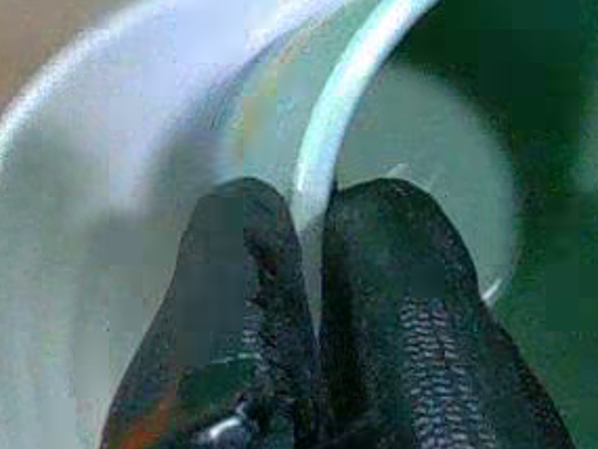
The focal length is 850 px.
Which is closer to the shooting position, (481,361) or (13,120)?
(481,361)

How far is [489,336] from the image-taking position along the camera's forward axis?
2.69 inches

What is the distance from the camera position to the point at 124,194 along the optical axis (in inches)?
6.52

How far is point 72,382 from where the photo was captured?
14.8 cm

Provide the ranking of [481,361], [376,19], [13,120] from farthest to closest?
[13,120] → [376,19] → [481,361]

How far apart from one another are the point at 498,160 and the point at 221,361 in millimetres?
98

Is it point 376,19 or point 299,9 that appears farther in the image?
point 299,9

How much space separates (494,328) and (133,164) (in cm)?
11.0

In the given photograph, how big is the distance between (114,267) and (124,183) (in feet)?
0.054

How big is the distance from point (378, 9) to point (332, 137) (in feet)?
0.046

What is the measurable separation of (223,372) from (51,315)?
3.69 inches

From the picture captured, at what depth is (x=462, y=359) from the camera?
6.6cm

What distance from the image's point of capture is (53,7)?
0.964ft

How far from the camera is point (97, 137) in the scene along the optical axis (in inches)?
6.27

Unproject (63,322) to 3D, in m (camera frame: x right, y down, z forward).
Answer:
(-0.042, 0.017, 0.151)

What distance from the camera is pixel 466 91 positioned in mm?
145

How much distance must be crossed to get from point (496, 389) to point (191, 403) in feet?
0.073

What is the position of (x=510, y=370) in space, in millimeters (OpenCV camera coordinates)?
(16, 11, 66)

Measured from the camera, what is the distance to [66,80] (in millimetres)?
150

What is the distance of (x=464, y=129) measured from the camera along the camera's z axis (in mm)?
148

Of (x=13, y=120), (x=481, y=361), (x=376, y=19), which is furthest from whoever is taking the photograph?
(x=13, y=120)

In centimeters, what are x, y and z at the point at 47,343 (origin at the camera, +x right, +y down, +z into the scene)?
(-4.4, 2.0, 14.6)
